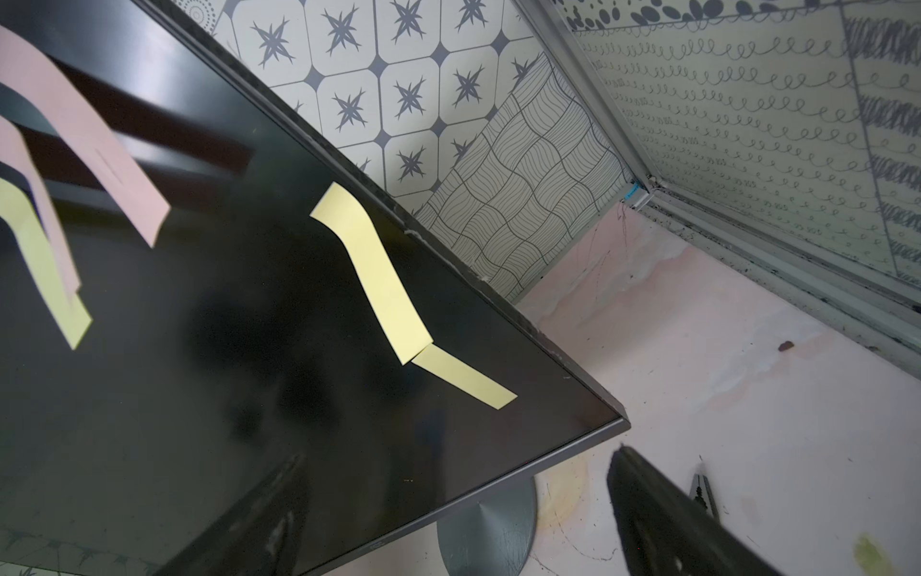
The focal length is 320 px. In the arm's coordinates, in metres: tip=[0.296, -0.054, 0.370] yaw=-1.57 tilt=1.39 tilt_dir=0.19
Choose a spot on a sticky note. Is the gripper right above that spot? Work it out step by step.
Sticky note: pixel (340, 212)
Where the gripper would land: below the image
Error right in the image ≈ -0.014 m
Error up in the image ≈ 0.083 m
Image right, in the arm's axes = (cos(yaw), sin(yaw)) = (cos(-1.57), sin(-1.57)) = (0.001, -1.000)
Image up, in the arm's axes = (-sin(yaw), cos(yaw)) = (1.000, 0.001)
Move = error right × image right + error up × image up = -0.014 × (0.001, -1.000) + 0.083 × (1.000, 0.001) = (0.083, 0.014) m
New position = tip + move = (0.296, -0.054) + (0.083, 0.014) = (0.379, -0.040) m
Distance to move = √(0.083² + 0.014²) = 0.084 m
Lined up (within 0.02 m)? 0.084 ≥ 0.02, so no
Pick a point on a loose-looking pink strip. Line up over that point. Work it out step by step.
Loose-looking pink strip: pixel (91, 135)
Where the gripper would land: below the image
Error right in the image ≈ -0.040 m
Error up in the image ≈ 0.071 m
Image right, in the arm's axes = (cos(yaw), sin(yaw)) = (cos(-1.57), sin(-1.57)) = (0.001, -1.000)
Image up, in the arm's axes = (-sin(yaw), cos(yaw)) = (1.000, 0.001)
Move = error right × image right + error up × image up = -0.040 × (0.001, -1.000) + 0.071 × (1.000, 0.001) = (0.071, 0.040) m
New position = tip + move = (0.296, -0.054) + (0.071, 0.040) = (0.367, -0.014) m
Distance to move = √(0.071² + 0.040²) = 0.081 m
Lined up before the move (within 0.02 m)? 0.081 ≥ 0.02, so no
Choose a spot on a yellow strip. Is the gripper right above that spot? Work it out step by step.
Yellow strip: pixel (433, 358)
Where the gripper would land: below the image
Error right in the image ≈ -0.054 m
Error up in the image ≈ 0.079 m
Image right, in the arm's axes = (cos(yaw), sin(yaw)) = (cos(-1.57), sin(-1.57)) = (0.001, -1.000)
Image up, in the arm's axes = (-sin(yaw), cos(yaw)) = (1.000, 0.001)
Move = error right × image right + error up × image up = -0.054 × (0.001, -1.000) + 0.079 × (1.000, 0.001) = (0.079, 0.054) m
New position = tip + move = (0.296, -0.054) + (0.079, 0.054) = (0.375, 0.000) m
Distance to move = √(0.079² + 0.054²) = 0.096 m
Lined up (within 0.02 m)? 0.096 ≥ 0.02, so no
